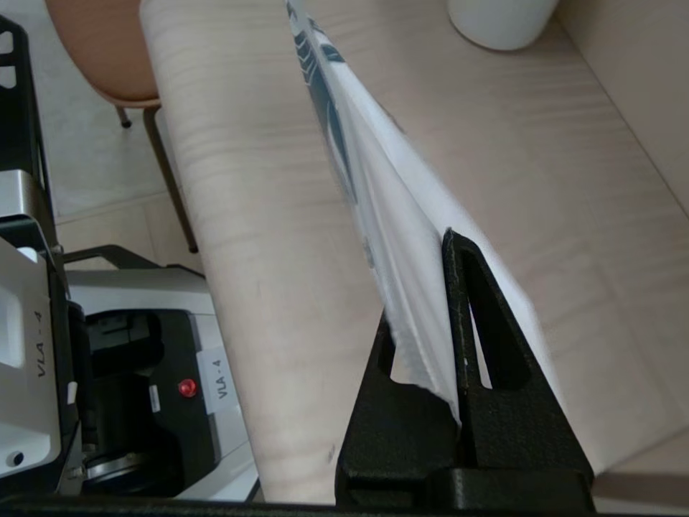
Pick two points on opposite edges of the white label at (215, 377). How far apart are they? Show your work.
True size ≈ 10.6 cm
Edges: (210, 348), (222, 409)
Size in the image = √((222 − 210)² + (409 − 348)²) = 62 px
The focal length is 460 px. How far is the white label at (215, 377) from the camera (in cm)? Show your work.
Depth = focal length × true size / size in the image = 460 × 10.6 / 62 = 78.6 cm
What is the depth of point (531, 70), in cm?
40.8
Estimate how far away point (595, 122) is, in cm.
39.5
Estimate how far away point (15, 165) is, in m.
0.470
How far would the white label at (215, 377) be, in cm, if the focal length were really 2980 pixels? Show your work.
Depth = focal length × true size / size in the image = 2980 × 10.6 / 62 = 509.5 cm
